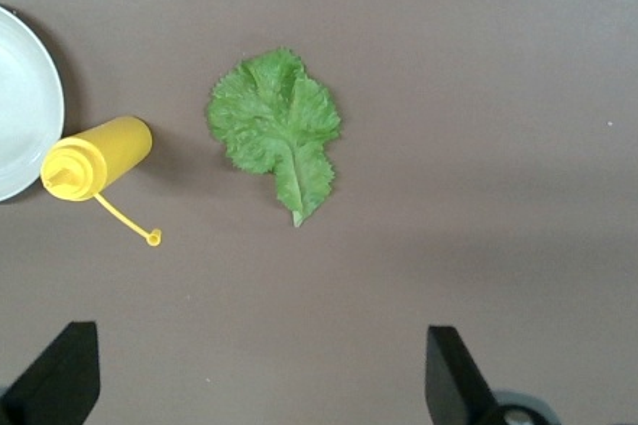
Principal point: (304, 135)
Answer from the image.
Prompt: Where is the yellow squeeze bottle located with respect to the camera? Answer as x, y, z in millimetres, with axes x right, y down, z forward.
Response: (-153, 17, 404)

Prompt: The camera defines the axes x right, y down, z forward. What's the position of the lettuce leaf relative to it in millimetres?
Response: (-28, -17, 527)

